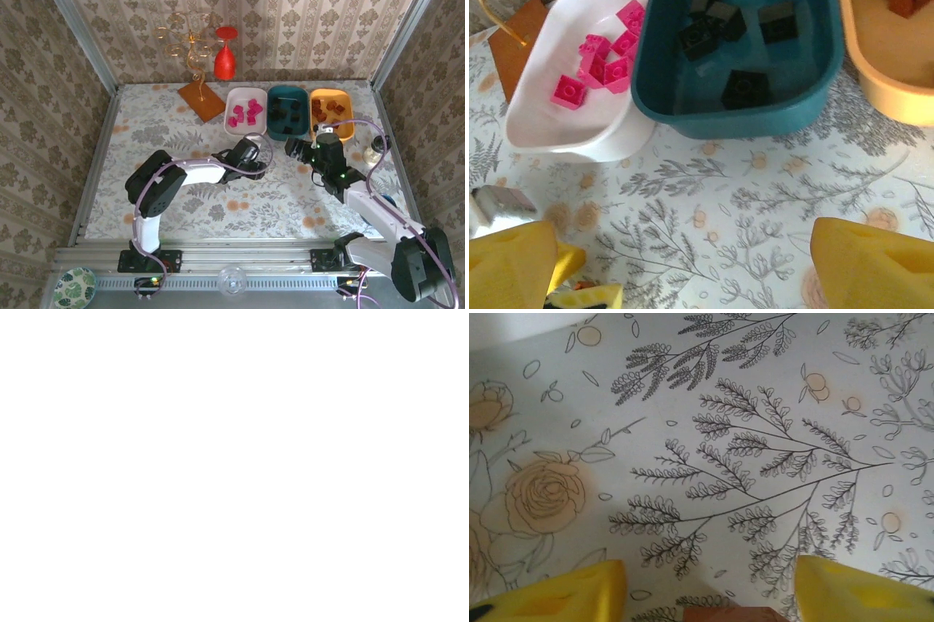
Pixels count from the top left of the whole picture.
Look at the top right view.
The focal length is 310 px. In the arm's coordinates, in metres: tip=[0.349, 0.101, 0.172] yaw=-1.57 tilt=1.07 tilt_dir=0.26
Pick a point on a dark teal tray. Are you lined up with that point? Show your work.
Dark teal tray: pixel (743, 113)
Spot straight below the gripper: (781, 280)
Offset right in the image ≈ 0.005 m, ignoring height (the point only appears left of the landing spot because of the viewpoint)
Offset up in the image ≈ 0.094 m
Image right, in the arm's axes = (cos(yaw), sin(yaw)) = (cos(-1.57), sin(-1.57)) = (0.001, -1.000)
Image up, in the arm's axes = (-sin(yaw), cos(yaw)) = (1.000, 0.001)
Move = offset right × image right + offset up × image up = 0.005 × (0.001, -1.000) + 0.094 × (1.000, 0.001) = (0.094, -0.005) m
New position = tip + move = (0.349, 0.101) + (0.094, -0.005) = (0.443, 0.096) m
Distance to move = √(0.094² + (-0.005)²) = 0.094 m
Lined up (within 0.02 m)? 0.094 ≥ 0.02, so no
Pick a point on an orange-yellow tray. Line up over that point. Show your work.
Orange-yellow tray: pixel (886, 90)
Spot straight below the gripper: (781, 280)
Offset right in the image ≈ 0.091 m
Offset up in the image ≈ 0.091 m
Image right, in the arm's axes = (cos(yaw), sin(yaw)) = (cos(-1.57), sin(-1.57)) = (0.001, -1.000)
Image up, in the arm's axes = (-sin(yaw), cos(yaw)) = (1.000, 0.001)
Move = offset right × image right + offset up × image up = 0.091 × (0.001, -1.000) + 0.091 × (1.000, 0.001) = (0.091, -0.091) m
New position = tip + move = (0.349, 0.101) + (0.091, -0.091) = (0.440, 0.010) m
Distance to move = √(0.091² + (-0.091)²) = 0.129 m
Already lined up (within 0.02 m)? 0.129 ≥ 0.02, so no
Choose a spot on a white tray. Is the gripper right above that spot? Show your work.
White tray: pixel (566, 126)
Spot straight below the gripper: (781, 280)
Offset right in the image ≈ -0.220 m
Offset up in the image ≈ 0.177 m
Image right, in the arm's axes = (cos(yaw), sin(yaw)) = (cos(-1.57), sin(-1.57)) = (0.001, -1.000)
Image up, in the arm's axes = (-sin(yaw), cos(yaw)) = (1.000, 0.001)
Move = offset right × image right + offset up × image up = -0.220 × (0.001, -1.000) + 0.177 × (1.000, 0.001) = (0.177, 0.220) m
New position = tip + move = (0.349, 0.101) + (0.177, 0.220) = (0.526, 0.321) m
Distance to move = √(0.177² + 0.220²) = 0.282 m
Lined up (within 0.02 m)? 0.282 ≥ 0.02, so no
